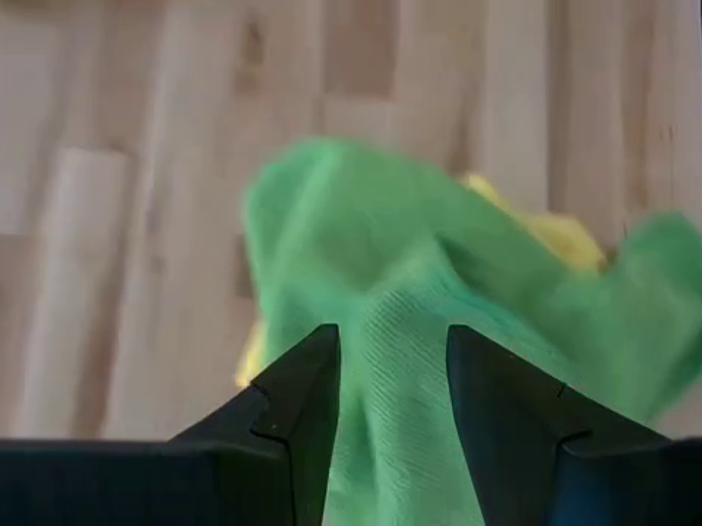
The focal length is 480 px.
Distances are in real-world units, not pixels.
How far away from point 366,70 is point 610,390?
0.673 feet

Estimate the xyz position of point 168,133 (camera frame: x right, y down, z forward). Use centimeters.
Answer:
(-9.9, -7.0, 25.7)

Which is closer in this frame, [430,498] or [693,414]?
[430,498]

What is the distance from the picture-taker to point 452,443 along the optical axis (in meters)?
0.18

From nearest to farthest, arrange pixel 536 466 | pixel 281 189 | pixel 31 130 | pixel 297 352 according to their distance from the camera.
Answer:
pixel 536 466, pixel 297 352, pixel 281 189, pixel 31 130

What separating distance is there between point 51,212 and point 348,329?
174 millimetres

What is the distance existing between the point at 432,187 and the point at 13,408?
228 mm

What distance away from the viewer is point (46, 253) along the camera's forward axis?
24.4 cm

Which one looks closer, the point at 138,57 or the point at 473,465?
the point at 473,465

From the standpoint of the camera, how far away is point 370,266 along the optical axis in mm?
201

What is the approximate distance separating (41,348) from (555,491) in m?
0.25

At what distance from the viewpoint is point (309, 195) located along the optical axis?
0.22 meters

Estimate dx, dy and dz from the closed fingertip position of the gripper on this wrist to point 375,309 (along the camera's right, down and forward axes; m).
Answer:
(-0.002, -0.003, 0.069)

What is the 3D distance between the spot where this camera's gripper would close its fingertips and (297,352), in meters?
0.03

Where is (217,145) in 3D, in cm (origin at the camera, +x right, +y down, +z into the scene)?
(-7.2, -6.4, 25.7)

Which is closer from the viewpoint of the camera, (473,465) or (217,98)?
(473,465)

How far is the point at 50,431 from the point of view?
9.07 inches

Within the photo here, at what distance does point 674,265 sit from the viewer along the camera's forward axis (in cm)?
23.4

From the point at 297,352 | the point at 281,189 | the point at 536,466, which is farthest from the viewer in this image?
the point at 281,189

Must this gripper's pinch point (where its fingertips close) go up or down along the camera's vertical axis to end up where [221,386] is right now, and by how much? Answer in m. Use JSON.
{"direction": "down", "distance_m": 0.042}

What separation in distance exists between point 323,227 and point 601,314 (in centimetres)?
12.7

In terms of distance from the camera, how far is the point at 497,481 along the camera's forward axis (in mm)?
78

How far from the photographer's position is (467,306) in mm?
181

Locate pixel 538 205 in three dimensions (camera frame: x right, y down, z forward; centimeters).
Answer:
(10.3, -3.2, 25.8)

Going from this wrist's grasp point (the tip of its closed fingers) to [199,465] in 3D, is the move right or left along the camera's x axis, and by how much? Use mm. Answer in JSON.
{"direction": "left", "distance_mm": 22}

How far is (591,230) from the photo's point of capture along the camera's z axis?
0.842 ft

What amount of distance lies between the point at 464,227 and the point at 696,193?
0.16m
